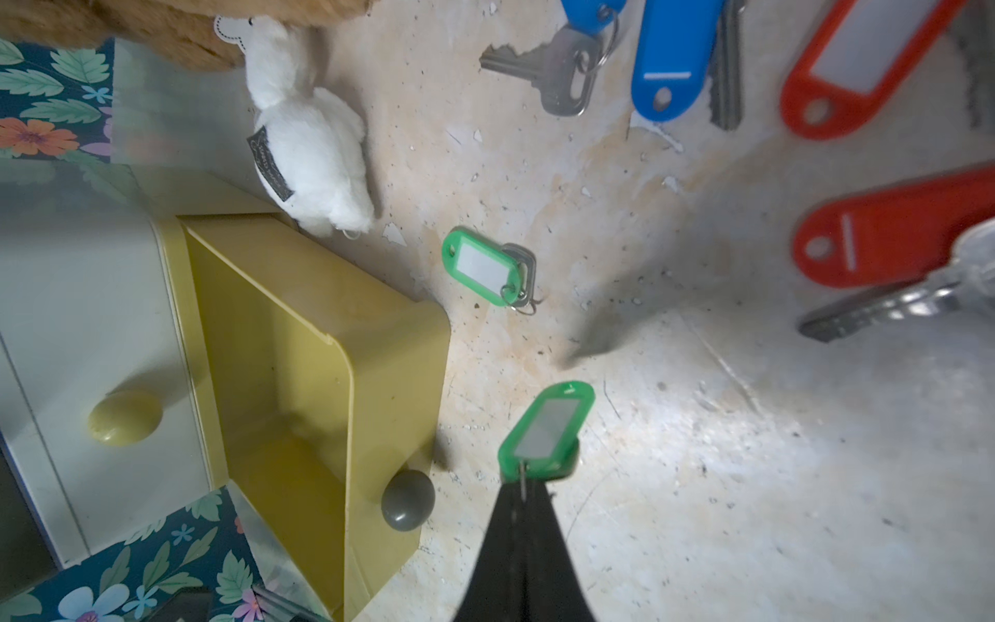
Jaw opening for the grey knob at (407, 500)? Roughly 1.1 inches.
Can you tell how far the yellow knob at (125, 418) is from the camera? Somewhere near 7.6 inches.
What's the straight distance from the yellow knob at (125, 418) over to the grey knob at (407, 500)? Straight line: 6.4 inches.
